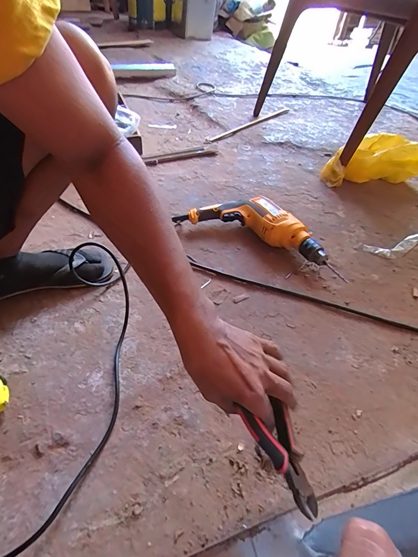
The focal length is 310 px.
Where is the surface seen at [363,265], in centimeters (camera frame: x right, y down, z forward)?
(33.8, -3.2, 68.7)

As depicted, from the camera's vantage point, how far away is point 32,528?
0.369 meters

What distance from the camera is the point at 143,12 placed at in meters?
1.833

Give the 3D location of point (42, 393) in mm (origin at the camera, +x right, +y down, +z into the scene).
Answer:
(-245, 166, 461)

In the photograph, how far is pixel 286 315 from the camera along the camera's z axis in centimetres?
58.9

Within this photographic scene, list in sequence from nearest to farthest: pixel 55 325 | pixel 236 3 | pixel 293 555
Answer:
pixel 293 555 → pixel 55 325 → pixel 236 3

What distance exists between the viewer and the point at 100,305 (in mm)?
572

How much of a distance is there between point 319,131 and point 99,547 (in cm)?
129.0

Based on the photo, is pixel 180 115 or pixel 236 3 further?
pixel 236 3

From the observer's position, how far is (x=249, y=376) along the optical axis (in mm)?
323

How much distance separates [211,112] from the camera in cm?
124.2

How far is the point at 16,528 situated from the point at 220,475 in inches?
9.47

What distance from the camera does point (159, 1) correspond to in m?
1.783

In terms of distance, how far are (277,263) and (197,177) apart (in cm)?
40.2

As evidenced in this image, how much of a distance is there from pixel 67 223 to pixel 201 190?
14.48 inches

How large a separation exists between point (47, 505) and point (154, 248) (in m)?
0.335

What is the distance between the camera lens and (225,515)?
0.390 metres

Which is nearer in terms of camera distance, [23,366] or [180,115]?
[23,366]

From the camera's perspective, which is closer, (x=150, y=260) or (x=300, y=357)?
(x=150, y=260)

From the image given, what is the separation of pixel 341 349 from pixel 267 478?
23.9 centimetres

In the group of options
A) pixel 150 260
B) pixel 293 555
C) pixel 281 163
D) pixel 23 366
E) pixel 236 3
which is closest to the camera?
pixel 150 260

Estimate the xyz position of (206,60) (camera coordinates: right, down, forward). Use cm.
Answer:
(-1.5, -122.6, 163.9)

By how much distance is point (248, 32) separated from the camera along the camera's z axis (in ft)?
7.191
